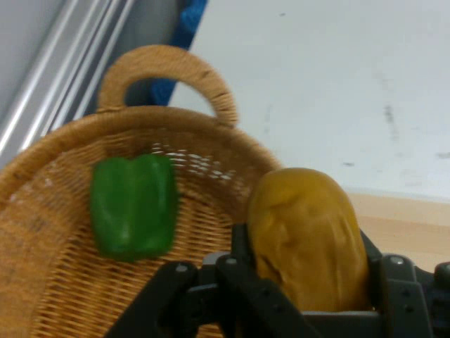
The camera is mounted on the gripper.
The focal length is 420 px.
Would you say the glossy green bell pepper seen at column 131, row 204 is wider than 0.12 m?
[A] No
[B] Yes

[A]

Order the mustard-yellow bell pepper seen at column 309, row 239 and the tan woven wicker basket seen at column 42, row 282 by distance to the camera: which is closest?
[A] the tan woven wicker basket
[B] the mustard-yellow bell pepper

[B]

